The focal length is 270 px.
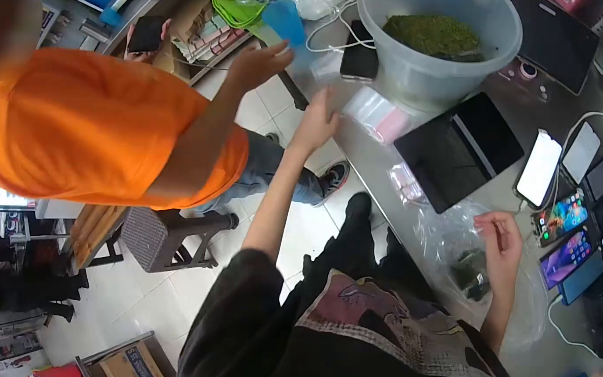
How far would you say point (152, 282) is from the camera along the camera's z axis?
5.258ft

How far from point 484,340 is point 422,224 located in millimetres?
251

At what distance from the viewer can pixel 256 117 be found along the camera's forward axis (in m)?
1.429

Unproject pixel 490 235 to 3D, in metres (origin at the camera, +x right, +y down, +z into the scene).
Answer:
(0.250, 0.059, 0.294)

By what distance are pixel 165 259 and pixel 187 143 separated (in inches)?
34.93

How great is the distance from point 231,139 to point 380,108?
0.308 m

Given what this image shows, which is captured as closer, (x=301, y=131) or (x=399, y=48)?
(x=399, y=48)

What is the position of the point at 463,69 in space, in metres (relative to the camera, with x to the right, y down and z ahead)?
(0.202, -0.160, 0.280)

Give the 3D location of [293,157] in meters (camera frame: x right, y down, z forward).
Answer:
(-0.013, -0.047, 0.413)

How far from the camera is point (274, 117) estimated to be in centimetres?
144.9

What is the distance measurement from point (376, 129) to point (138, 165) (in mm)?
421

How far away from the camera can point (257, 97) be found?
144.4cm

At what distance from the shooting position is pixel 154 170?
0.252 m

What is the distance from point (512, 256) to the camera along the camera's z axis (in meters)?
0.268

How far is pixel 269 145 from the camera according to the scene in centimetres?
66.4

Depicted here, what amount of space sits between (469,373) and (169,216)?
1124mm

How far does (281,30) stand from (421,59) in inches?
16.53

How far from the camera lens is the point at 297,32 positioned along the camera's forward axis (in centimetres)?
58.0

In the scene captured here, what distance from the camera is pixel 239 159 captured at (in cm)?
58.1
